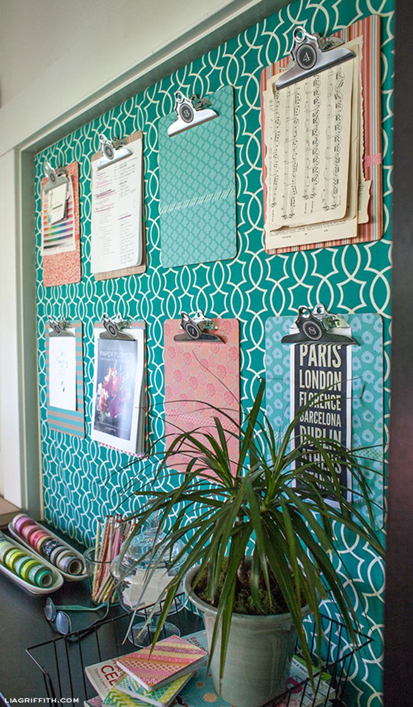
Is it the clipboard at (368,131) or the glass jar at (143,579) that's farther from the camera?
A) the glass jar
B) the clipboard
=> A) the glass jar
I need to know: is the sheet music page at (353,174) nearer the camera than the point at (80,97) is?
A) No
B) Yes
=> B) Yes
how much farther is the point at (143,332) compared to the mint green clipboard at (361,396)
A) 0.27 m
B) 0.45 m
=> B) 0.45 m
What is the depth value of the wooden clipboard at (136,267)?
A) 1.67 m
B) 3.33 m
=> A) 1.67 m
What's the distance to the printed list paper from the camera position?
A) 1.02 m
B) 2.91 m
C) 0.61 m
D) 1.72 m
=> D) 1.72 m
